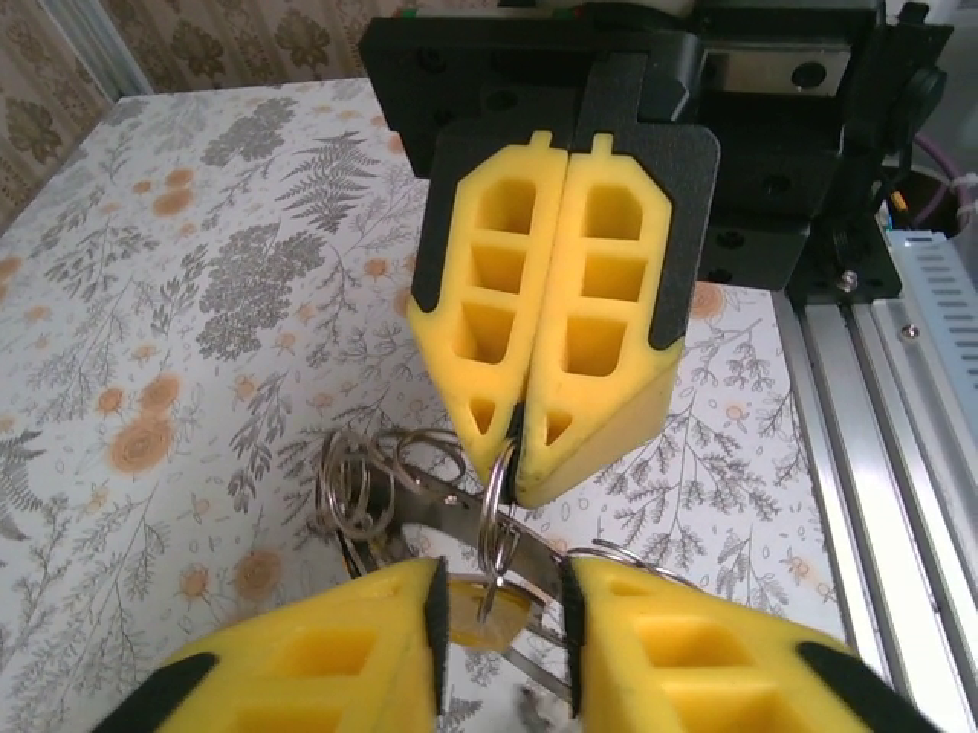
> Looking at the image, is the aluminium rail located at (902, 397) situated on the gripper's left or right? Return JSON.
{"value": "right"}
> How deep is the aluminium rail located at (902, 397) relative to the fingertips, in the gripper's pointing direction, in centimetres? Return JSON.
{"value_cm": 24.5}
